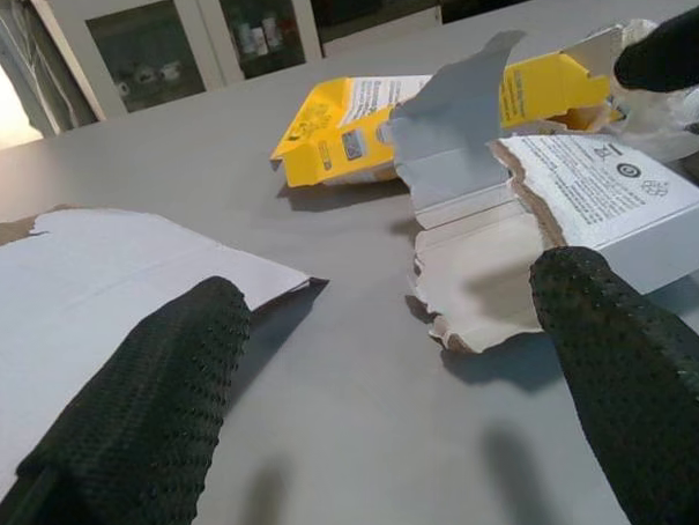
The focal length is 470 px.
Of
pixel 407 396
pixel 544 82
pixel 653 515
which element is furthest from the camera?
pixel 544 82

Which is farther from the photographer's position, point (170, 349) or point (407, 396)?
point (407, 396)

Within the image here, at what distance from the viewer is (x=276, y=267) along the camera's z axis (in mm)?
237

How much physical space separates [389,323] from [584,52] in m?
0.195

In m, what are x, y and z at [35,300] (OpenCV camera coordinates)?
(-0.129, 0.015, 0.193)

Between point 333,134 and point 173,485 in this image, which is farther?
point 333,134

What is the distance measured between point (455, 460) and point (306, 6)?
4.807 ft

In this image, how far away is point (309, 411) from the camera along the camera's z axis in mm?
192

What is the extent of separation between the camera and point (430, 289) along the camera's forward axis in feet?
0.709

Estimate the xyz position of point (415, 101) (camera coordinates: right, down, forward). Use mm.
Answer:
(35, -85, 248)

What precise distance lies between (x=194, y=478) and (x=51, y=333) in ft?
0.441

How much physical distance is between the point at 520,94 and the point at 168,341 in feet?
0.888

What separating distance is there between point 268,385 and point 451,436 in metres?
0.081

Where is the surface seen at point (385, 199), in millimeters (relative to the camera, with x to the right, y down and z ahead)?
(24, -42, 313)

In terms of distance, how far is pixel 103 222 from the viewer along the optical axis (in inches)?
9.58

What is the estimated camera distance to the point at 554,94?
0.278 m

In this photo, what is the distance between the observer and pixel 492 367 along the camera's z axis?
0.626 ft

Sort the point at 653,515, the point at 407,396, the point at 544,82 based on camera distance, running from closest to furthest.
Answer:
the point at 653,515, the point at 407,396, the point at 544,82

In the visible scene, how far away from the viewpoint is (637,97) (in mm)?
272

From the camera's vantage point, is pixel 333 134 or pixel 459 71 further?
pixel 333 134

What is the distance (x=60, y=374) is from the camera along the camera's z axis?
160 mm

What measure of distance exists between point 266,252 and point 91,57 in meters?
1.144

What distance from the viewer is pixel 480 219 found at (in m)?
0.235
